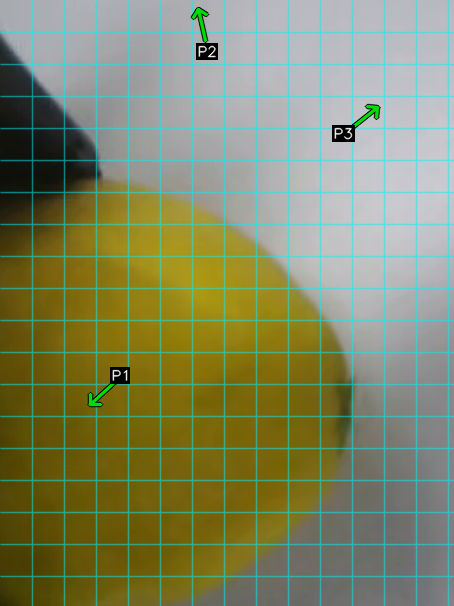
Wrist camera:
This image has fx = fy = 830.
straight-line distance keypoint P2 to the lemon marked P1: 0.072 m
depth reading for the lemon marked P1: 0.091 m
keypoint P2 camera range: 0.134 m
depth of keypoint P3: 0.127 m
